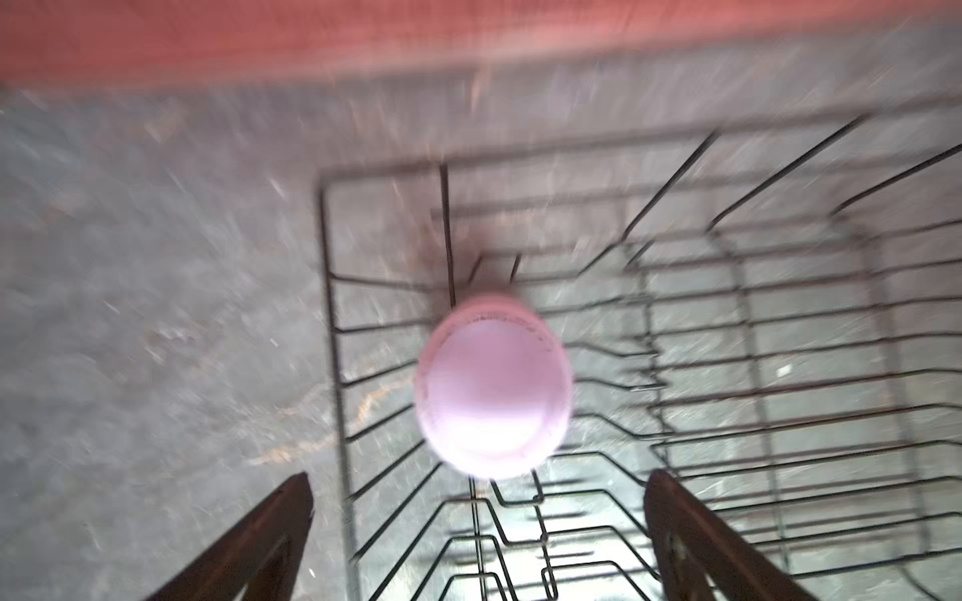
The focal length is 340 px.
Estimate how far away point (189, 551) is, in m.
0.270
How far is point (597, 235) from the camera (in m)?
0.290
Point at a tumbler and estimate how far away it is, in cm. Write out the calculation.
Pixel: (492, 394)
Edges: (438, 324), (546, 458)
Size in the image = sqrt((546 - 438)^2 + (458 - 324)^2) = 172 px
True size ≈ 6.2 cm
Depth = focal length * true size / size in the image = 340 * 6.2 / 172 = 12.3 cm
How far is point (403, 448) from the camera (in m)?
0.276
